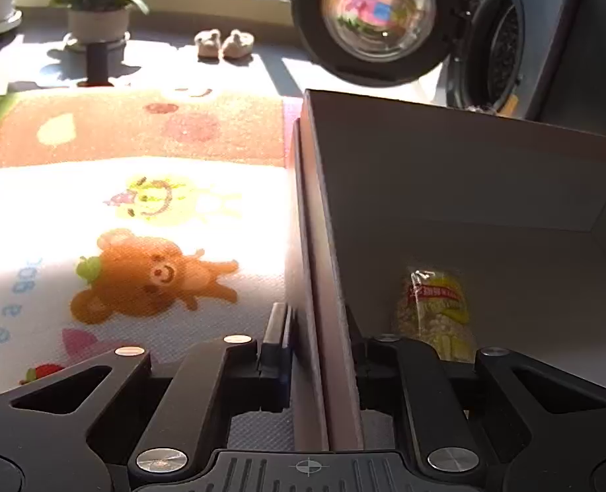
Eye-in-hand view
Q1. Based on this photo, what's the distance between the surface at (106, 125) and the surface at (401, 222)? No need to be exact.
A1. Close to 192 mm.

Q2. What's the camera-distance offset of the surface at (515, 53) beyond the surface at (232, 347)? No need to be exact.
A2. The surface at (515, 53) is 908 mm farther back.

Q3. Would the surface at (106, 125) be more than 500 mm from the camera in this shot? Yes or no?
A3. No.

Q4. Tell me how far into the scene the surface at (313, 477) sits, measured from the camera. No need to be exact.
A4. I'd estimate 58 mm.

